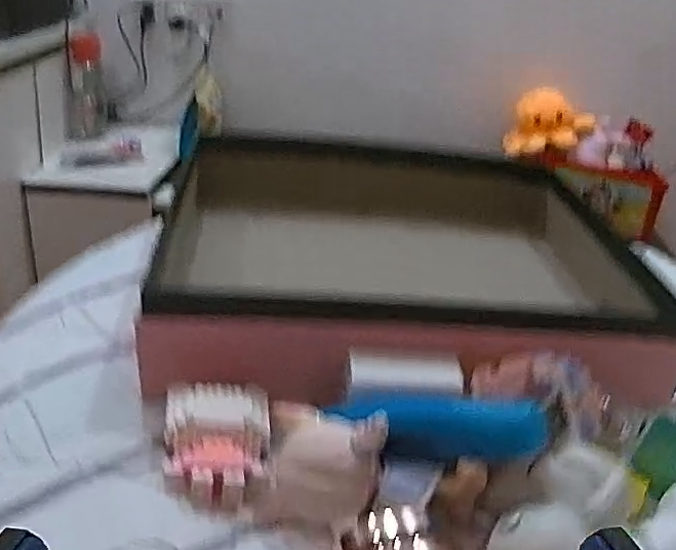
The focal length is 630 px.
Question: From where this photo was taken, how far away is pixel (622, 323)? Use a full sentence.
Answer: The camera depth at pixel (622, 323) is 285 mm.

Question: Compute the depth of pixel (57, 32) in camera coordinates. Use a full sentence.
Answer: The estimated depth of pixel (57, 32) from the camera is 1270 mm.

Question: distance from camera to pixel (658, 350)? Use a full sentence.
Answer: The camera sees pixel (658, 350) at a depth of 294 mm.

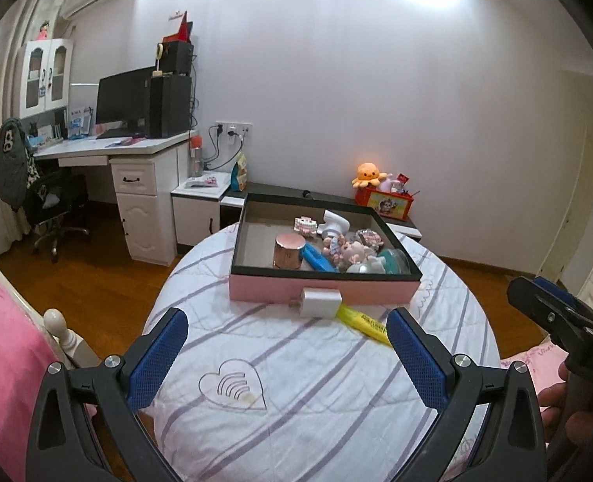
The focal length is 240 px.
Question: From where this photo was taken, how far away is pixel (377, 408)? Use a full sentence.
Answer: The camera depth at pixel (377, 408) is 201 mm.

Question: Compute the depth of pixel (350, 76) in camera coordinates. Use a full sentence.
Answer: The estimated depth of pixel (350, 76) from the camera is 1169 mm.

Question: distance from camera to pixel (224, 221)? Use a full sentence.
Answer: The camera sees pixel (224, 221) at a depth of 1305 mm.

